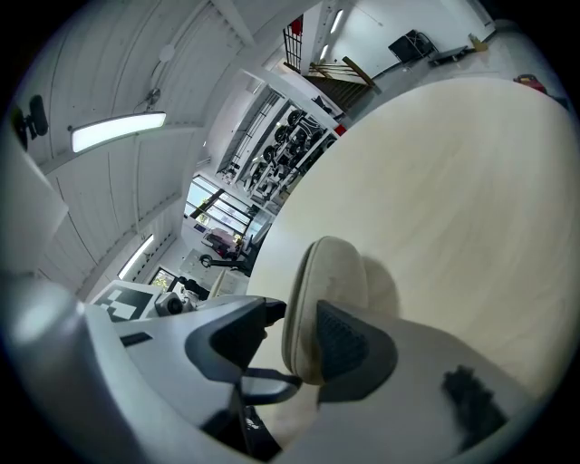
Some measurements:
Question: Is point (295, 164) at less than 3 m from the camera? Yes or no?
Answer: yes

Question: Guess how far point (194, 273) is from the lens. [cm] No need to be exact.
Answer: approx. 349 cm

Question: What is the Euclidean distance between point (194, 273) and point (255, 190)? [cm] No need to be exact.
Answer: approx. 315 cm

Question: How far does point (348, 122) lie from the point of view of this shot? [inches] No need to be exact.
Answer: approx. 109 in

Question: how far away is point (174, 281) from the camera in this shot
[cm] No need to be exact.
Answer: approx. 344 cm

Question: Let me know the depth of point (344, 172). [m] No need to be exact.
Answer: approx. 0.37 m

